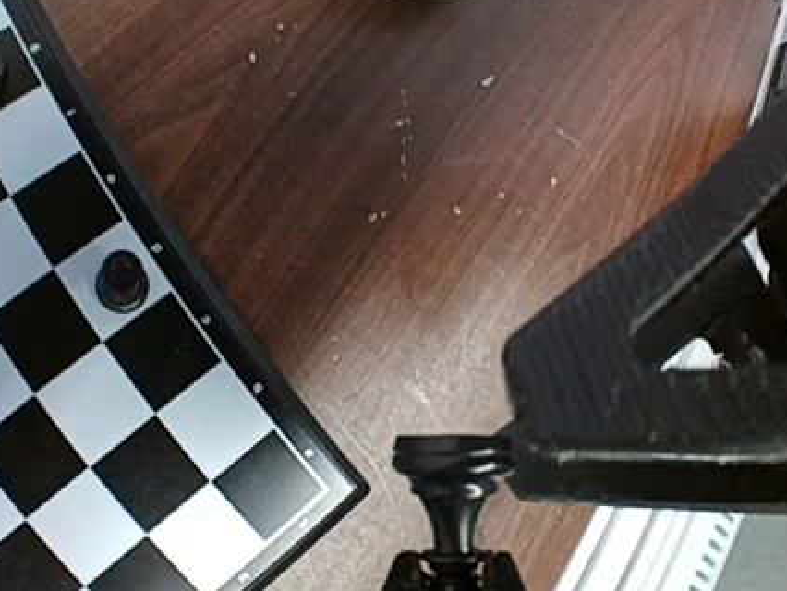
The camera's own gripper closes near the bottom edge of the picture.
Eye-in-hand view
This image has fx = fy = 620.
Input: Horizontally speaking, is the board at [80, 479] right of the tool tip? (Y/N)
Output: N
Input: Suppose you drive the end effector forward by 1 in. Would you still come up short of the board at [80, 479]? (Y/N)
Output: Y
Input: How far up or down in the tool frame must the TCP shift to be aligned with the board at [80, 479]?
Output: down by 2.3 in
